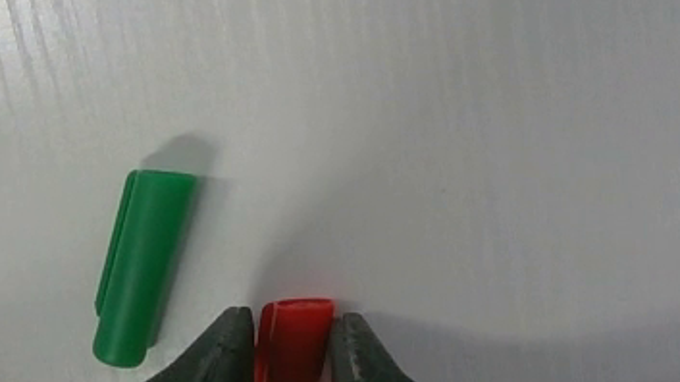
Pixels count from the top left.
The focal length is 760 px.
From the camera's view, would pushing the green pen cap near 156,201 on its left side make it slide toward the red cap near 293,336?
yes

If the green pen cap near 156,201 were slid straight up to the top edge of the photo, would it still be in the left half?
yes

